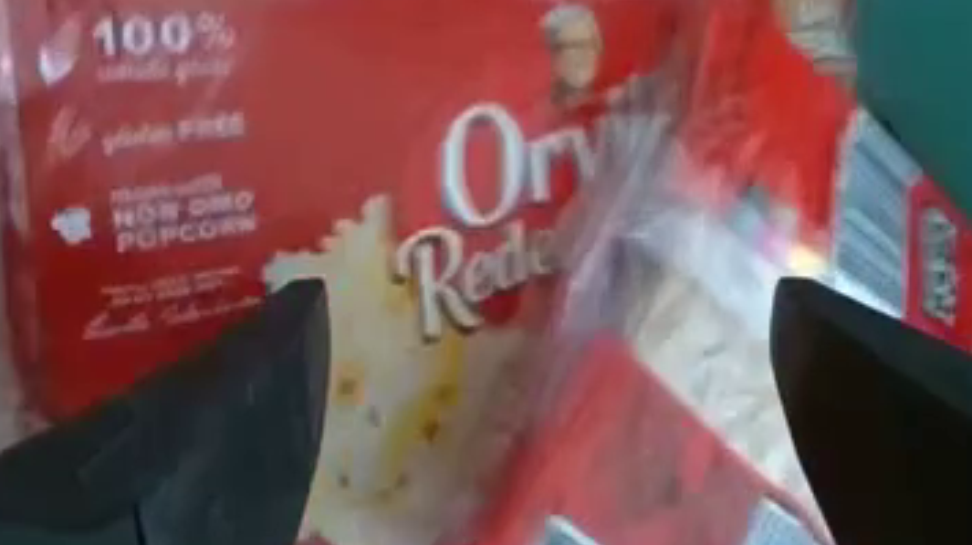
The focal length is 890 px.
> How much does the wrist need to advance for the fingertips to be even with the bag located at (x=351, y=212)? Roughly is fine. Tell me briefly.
That'd be 11 mm.
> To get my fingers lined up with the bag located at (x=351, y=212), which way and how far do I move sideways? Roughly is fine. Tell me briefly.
Best guess: 28 mm left.
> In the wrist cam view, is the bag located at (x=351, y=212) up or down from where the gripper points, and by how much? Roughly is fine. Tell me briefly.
Approximately 8 mm up.
